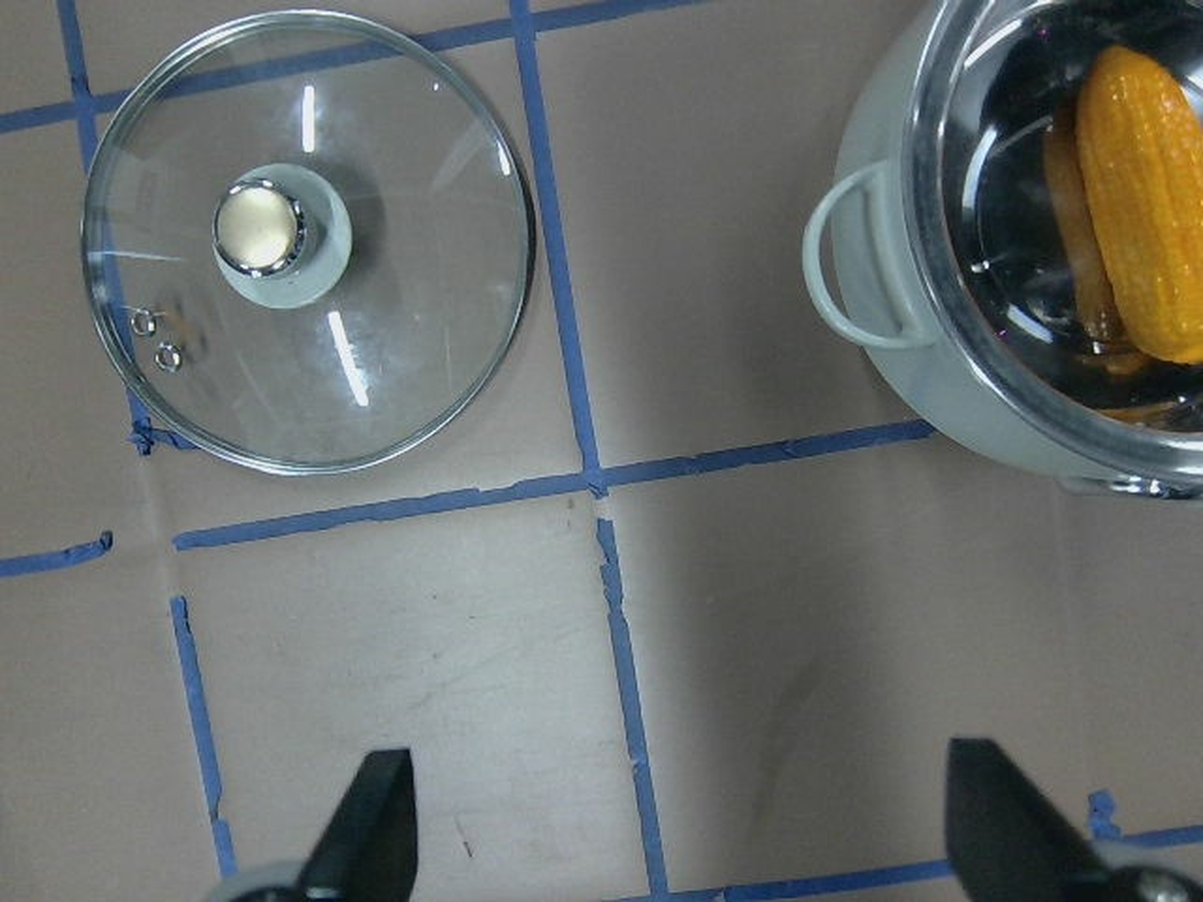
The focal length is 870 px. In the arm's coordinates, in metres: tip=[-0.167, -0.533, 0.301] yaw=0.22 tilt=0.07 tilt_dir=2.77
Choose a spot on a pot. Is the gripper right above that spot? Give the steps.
Pot: at (953, 280)
Going straight down, the gripper lands at: (662, 523)
Offset right in the picture ≈ 0.105 m
Offset up in the picture ≈ 0.109 m
Picture right, in the arm's axes = (cos(yaw), sin(yaw)) = (cos(0.22), sin(0.22)) = (0.976, 0.218)
Picture up, in the arm's axes = (-sin(yaw), cos(yaw)) = (-0.218, 0.976)
Move = offset right × picture right + offset up × picture up = 0.105 × (0.976, 0.218) + 0.109 × (-0.218, 0.976) = (0.079, 0.129) m
Goal = tip + move = (-0.167, -0.533) + (0.079, 0.129) = (-0.088, -0.404) m
Distance to move = √(0.079² + 0.129²) = 0.151 m
Lined up (within 0.02 m)? 0.151 ≥ 0.02, so no
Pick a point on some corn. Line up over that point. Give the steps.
Corn: at (1138, 126)
Going straight down, the gripper lands at: (662, 523)
Offset right in the picture ≈ 0.194 m
Offset up in the picture ≈ 0.176 m
Picture right, in the arm's axes = (cos(yaw), sin(yaw)) = (cos(0.22), sin(0.22)) = (0.976, 0.218)
Picture up, in the arm's axes = (-sin(yaw), cos(yaw)) = (-0.218, 0.976)
Move = offset right × picture right + offset up × picture up = 0.194 × (0.976, 0.218) + 0.176 × (-0.218, 0.976) = (0.151, 0.214) m
Goal = tip + move = (-0.167, -0.533) + (0.151, 0.214) = (-0.016, -0.319) m
Distance to move = √(0.151² + 0.214²) = 0.262 m
Lined up already (within 0.02 m)? 0.262 ≥ 0.02, so no
